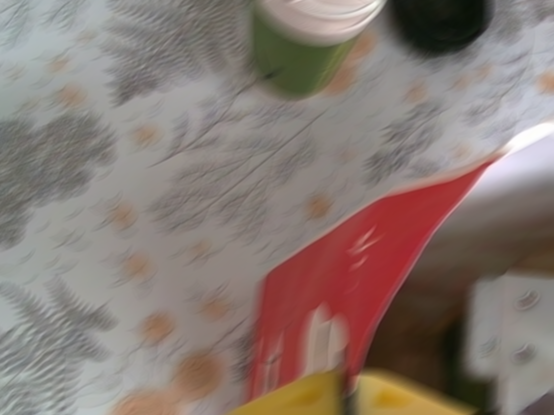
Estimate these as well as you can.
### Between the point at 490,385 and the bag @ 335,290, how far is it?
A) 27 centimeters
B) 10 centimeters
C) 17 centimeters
B) 10 centimeters

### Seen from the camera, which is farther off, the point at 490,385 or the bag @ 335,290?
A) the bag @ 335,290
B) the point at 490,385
B) the point at 490,385

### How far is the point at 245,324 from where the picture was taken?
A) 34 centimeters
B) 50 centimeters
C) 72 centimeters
A) 34 centimeters

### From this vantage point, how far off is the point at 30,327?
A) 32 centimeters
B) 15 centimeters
A) 32 centimeters

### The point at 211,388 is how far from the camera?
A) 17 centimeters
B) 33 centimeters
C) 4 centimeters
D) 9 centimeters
B) 33 centimeters

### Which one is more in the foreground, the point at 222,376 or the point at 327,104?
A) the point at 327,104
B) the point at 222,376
B) the point at 222,376

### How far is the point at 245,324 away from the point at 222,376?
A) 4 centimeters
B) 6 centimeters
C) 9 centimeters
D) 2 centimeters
A) 4 centimeters

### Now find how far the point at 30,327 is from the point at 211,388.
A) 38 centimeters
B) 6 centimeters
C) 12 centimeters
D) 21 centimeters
C) 12 centimeters

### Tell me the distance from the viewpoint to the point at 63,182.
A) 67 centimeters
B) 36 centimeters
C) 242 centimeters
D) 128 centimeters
B) 36 centimeters

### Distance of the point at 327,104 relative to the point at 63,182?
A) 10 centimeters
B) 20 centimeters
B) 20 centimeters

